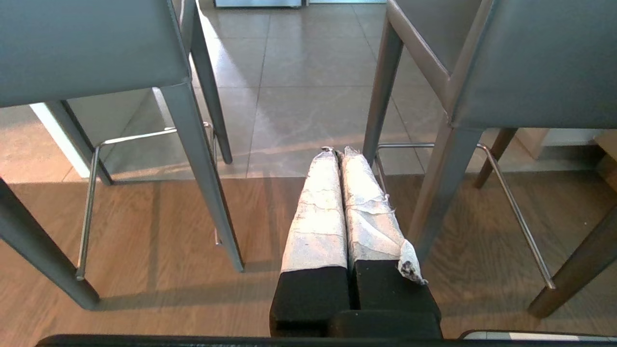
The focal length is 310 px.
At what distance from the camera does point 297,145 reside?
1.147 metres

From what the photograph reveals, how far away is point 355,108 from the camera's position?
1.318 meters

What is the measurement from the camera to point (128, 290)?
0.758m

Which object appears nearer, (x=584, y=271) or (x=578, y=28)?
(x=578, y=28)

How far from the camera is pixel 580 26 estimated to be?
0.918ft

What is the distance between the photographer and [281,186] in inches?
39.50

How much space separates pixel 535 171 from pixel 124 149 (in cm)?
143.9

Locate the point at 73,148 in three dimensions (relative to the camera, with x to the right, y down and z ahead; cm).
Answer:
(-71.0, -9.4, 93.5)

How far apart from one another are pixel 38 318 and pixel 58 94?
1.995ft

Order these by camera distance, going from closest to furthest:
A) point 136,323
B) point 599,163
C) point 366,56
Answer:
point 136,323, point 599,163, point 366,56

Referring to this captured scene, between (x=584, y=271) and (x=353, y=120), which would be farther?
(x=353, y=120)

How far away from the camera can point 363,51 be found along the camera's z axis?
171.6cm

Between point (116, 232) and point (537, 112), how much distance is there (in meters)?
0.983

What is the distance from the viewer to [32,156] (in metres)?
1.090

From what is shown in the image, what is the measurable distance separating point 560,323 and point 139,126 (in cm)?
145.6

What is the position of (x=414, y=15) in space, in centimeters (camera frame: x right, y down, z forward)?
(18.0, -27.9, 52.6)

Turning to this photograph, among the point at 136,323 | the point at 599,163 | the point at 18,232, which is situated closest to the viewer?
the point at 18,232

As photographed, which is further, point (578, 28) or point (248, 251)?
point (248, 251)

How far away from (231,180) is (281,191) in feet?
0.566

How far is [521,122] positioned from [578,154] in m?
1.009

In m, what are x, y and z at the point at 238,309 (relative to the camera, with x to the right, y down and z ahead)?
(-0.163, 0.303, 0.728)

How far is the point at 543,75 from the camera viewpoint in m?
0.314

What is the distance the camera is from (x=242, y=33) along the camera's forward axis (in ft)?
6.250
